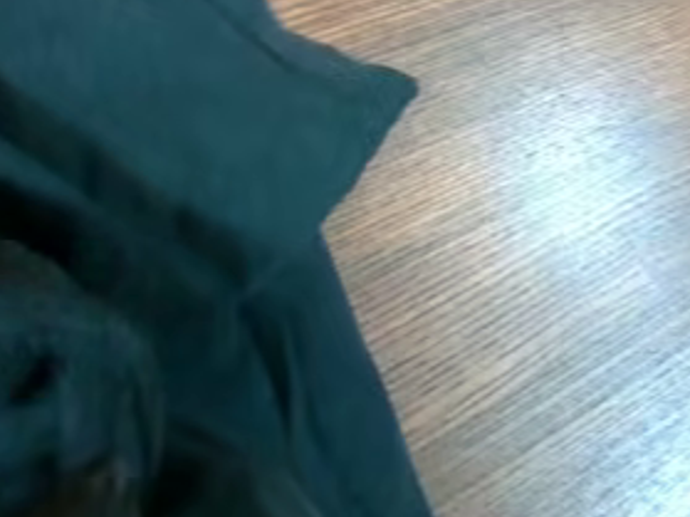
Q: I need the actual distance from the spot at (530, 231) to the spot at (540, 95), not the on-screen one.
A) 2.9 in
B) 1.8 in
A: B)
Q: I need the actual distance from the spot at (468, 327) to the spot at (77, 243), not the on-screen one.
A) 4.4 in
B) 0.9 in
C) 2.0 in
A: A)
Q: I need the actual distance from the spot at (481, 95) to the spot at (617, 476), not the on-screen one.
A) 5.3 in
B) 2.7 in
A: A)
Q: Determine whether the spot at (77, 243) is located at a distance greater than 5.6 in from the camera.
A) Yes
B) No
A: A)
